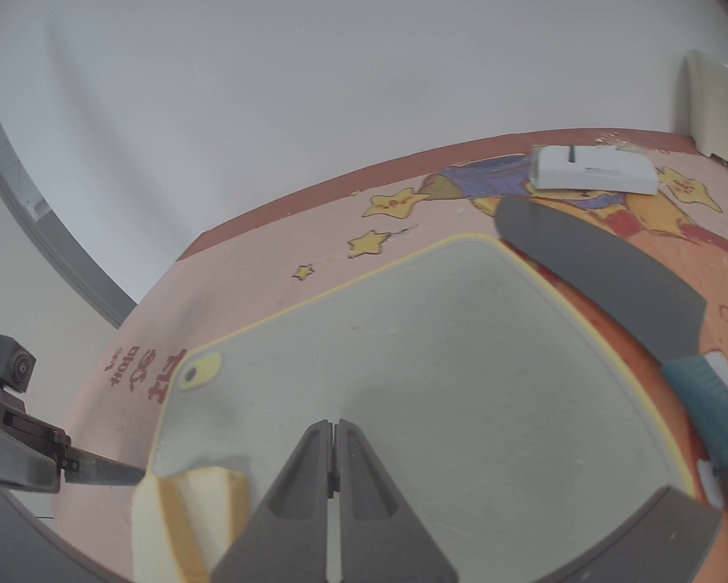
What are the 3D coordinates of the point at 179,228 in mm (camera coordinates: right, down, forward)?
(-501, -180, 539)

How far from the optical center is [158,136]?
350mm

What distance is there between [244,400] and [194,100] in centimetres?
50.9

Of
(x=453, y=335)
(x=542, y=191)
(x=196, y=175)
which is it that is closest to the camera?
(x=453, y=335)

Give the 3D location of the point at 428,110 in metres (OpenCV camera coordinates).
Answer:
(0.098, -0.261, 0.299)

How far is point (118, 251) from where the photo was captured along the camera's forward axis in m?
0.650

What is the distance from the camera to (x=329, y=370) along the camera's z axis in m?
0.105

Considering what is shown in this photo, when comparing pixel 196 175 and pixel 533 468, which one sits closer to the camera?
pixel 533 468

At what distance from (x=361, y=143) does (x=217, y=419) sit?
39.9 centimetres

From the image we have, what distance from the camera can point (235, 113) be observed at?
1.063 ft

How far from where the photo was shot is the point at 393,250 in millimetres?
153

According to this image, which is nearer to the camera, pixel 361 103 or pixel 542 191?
pixel 542 191

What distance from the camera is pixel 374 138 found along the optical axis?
34.3 cm

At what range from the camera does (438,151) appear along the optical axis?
0.299 m

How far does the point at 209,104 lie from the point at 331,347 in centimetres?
48.1

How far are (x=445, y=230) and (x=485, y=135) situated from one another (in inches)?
10.52

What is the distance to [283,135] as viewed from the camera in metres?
0.353

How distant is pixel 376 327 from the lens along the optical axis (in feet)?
0.375

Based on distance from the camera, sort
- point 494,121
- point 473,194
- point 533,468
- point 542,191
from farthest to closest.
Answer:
point 494,121
point 473,194
point 542,191
point 533,468

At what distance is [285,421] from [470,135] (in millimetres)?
411

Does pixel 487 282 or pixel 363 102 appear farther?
pixel 363 102

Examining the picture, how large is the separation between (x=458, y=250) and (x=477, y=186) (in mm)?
108

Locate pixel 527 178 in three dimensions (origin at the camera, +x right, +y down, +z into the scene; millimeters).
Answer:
(142, -97, 178)
